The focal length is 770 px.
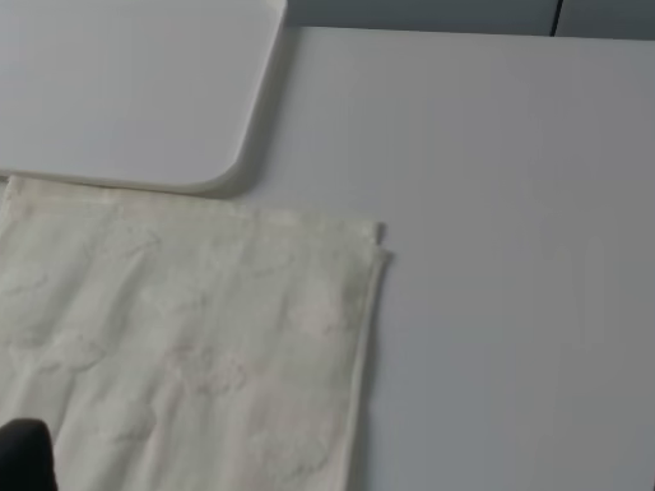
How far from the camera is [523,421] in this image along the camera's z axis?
401 millimetres

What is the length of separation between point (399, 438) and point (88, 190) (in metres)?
0.261

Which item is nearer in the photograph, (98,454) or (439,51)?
(98,454)

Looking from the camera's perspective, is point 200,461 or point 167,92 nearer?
point 200,461

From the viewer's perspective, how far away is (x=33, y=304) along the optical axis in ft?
1.467

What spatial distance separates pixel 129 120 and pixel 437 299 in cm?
25.8

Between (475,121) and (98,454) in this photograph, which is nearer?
(98,454)

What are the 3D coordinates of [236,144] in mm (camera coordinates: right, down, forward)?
(-63, -70, 537)

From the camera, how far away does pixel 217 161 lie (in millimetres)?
527

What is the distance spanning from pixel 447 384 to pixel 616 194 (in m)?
0.187

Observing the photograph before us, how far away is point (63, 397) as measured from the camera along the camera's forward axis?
40.8 centimetres

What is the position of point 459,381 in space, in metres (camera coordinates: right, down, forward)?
(0.071, 0.073, 0.416)

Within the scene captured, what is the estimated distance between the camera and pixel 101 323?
0.440m

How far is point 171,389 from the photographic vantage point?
41.0 centimetres

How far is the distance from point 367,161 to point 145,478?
0.826ft

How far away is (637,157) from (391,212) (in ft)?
0.577

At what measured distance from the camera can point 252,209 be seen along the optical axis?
19.55 inches

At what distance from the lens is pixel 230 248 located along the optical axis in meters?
0.476

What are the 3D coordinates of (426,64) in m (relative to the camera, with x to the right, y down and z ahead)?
(0.075, -0.138, 0.592)

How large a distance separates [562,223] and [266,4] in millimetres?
311

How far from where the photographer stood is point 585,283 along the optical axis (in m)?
0.460
